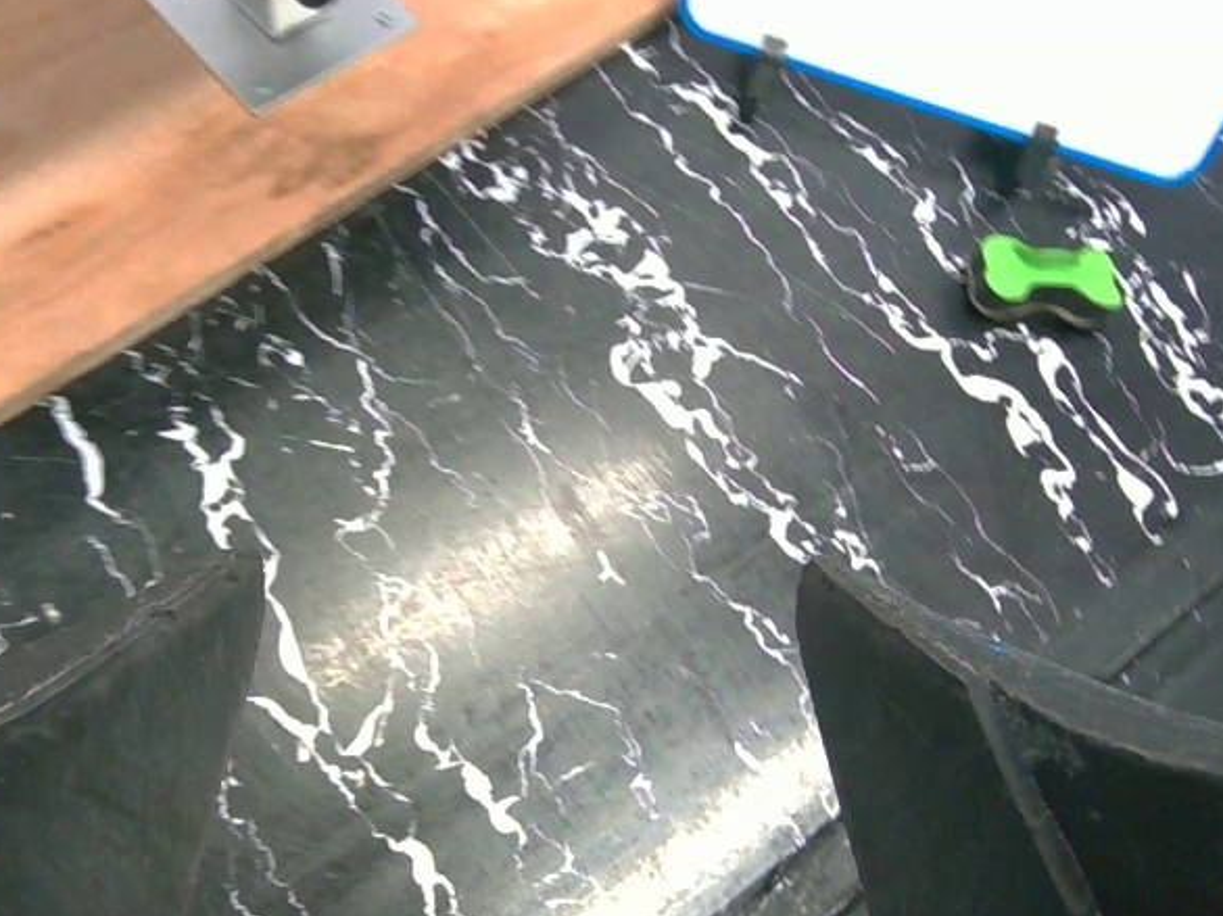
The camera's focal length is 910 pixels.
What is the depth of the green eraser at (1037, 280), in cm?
47.3
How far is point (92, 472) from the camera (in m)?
0.36
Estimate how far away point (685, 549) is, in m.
0.39
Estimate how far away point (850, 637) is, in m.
0.12
